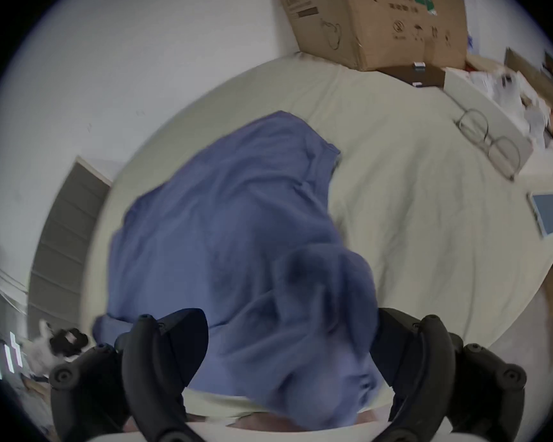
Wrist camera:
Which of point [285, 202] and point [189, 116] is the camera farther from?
point [189, 116]
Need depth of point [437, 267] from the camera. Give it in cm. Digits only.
12.5
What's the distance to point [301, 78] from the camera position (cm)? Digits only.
40.1
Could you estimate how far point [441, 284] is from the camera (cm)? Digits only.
11.7
